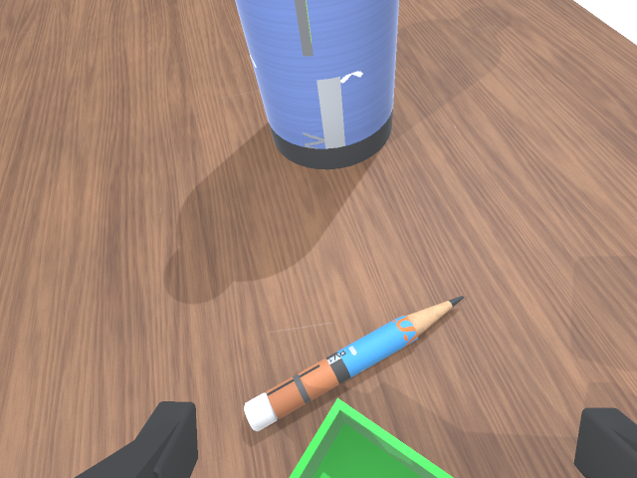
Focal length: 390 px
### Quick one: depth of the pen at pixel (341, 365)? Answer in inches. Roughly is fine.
6 inches.

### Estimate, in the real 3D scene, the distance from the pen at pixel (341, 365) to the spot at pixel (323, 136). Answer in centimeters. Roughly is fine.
11 centimeters.

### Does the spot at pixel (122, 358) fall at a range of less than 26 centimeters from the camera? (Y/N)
Y.

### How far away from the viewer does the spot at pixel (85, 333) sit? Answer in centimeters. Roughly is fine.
17 centimeters.

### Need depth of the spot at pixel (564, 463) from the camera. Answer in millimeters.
126 millimeters.

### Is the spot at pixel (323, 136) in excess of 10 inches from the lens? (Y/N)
N.

